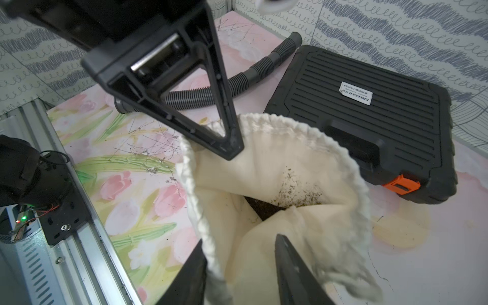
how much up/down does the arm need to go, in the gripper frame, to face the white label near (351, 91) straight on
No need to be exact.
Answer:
up by 2 cm
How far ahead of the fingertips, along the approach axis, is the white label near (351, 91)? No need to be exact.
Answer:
approx. 34 cm
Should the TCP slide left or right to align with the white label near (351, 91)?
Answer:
right
